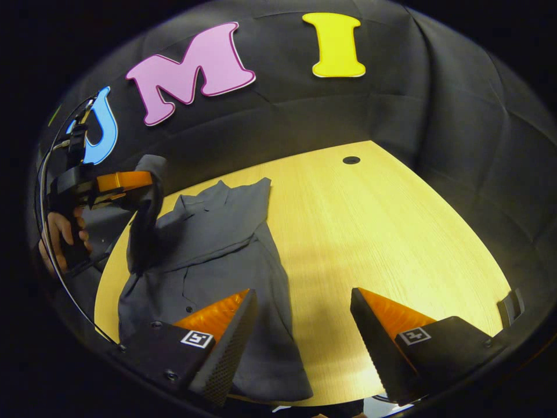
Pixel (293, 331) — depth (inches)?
7.5
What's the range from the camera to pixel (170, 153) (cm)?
51.0
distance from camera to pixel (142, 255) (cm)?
36.3
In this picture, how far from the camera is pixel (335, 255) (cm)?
27.2
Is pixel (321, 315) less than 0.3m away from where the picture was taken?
yes
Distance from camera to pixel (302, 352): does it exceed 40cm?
no
